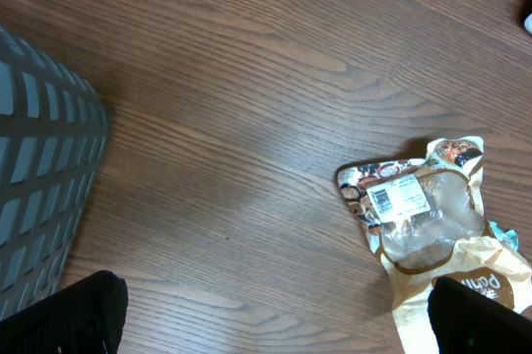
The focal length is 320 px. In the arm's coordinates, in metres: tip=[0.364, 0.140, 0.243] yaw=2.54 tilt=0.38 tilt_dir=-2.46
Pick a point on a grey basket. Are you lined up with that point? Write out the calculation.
Grey basket: pixel (33, 126)
Where the gripper would land: (248, 187)
Offset right in the picture ≈ -0.115 m
Offset up in the picture ≈ 0.052 m
Picture right, in the arm's axes = (cos(yaw), sin(yaw)) = (cos(2.54), sin(2.54)) = (-0.824, 0.566)
Picture up, in the arm's axes = (-sin(yaw), cos(yaw)) = (-0.566, -0.824)
Move = offset right × picture right + offset up × picture up = -0.115 × (-0.824, 0.566) + 0.052 × (-0.566, -0.824) = (0.065, -0.108) m
Goal = tip + move = (0.364, 0.140) + (0.065, -0.108) = (0.429, 0.032) m
Distance to move = √(0.065² + (-0.108)²) = 0.126 m
Lined up (within 0.02 m)? 0.126 ≥ 0.02, so no
